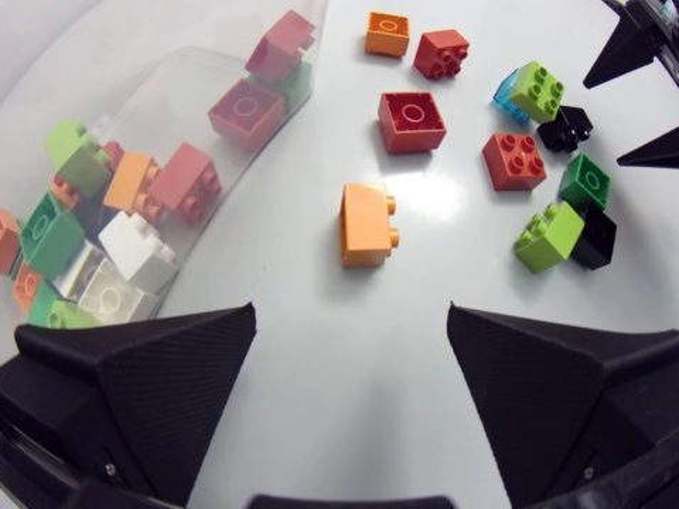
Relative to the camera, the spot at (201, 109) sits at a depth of 10.2 centimetres.
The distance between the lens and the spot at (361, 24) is 21.9 centimetres.
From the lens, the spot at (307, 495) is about 13.0 centimetres away.
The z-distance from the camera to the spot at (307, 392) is 14.6 centimetres.
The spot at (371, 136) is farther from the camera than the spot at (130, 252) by 8.0 centimetres.
